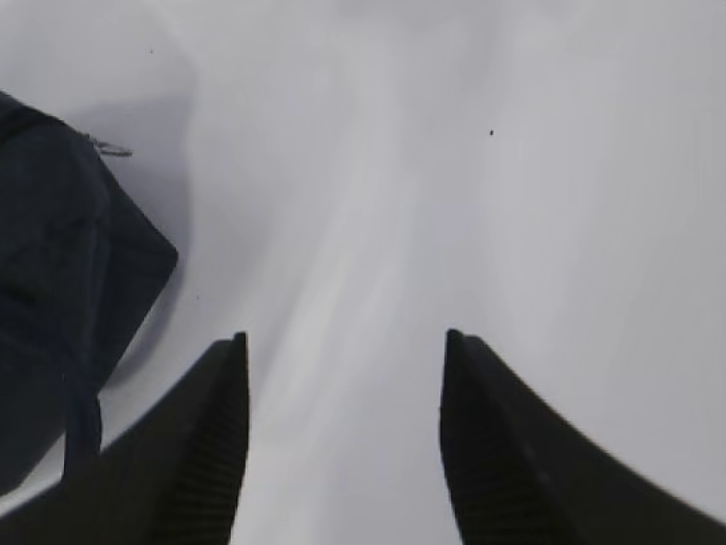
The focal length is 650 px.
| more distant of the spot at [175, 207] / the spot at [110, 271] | the spot at [175, 207] |
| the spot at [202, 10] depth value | 0.450 m |
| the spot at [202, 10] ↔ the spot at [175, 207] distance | 0.143 m |
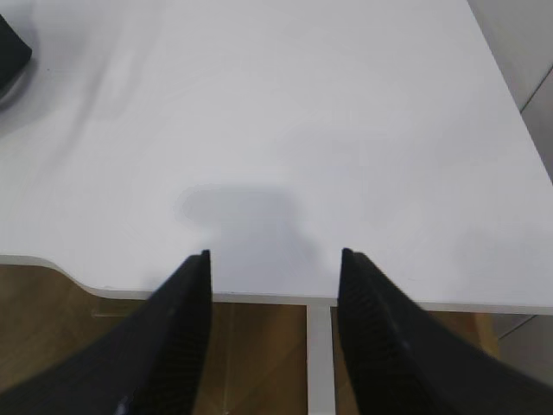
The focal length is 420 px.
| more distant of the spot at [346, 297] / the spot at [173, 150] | the spot at [173, 150] |
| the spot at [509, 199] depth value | 0.396 m |
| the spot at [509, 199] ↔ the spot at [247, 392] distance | 0.830 m |
